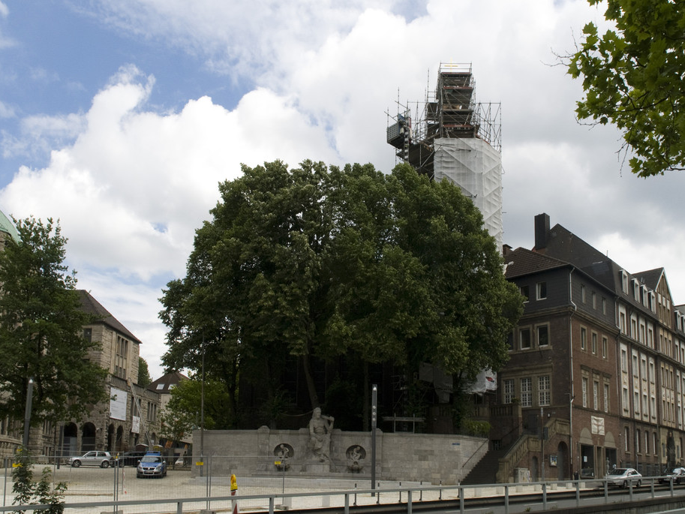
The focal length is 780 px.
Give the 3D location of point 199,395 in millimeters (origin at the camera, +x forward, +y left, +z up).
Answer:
(63663, 11604, -11239)

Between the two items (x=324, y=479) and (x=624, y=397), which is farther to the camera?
(x=624, y=397)

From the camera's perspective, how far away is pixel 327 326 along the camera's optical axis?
1517 inches

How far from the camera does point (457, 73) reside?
60699mm

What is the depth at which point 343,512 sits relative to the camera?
16.9 m

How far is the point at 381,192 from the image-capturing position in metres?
42.3

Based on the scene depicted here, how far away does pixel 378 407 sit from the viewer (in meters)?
49.4

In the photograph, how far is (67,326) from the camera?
1498 inches

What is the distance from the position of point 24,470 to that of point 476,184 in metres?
45.3

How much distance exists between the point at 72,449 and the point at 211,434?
32288 mm

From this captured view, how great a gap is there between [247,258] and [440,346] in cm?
1061

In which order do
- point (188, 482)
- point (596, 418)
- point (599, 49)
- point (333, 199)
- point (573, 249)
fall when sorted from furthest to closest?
1. point (573, 249)
2. point (596, 418)
3. point (333, 199)
4. point (188, 482)
5. point (599, 49)

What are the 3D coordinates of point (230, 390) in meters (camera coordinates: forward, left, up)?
(45.66, 6.53, -7.80)

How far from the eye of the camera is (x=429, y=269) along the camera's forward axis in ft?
135

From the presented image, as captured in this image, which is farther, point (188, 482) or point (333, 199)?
point (333, 199)

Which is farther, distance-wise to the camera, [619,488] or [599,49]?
[619,488]

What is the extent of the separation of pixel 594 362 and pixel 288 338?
23.6 meters

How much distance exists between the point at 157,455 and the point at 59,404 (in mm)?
5714

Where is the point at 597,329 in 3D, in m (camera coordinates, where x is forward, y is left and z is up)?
(52.78, -17.27, -4.93)

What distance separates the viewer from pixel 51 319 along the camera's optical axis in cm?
3808

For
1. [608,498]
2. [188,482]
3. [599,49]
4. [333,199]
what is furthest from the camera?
[333,199]

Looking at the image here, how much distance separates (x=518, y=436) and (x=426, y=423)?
5231mm

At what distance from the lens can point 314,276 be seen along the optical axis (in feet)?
132
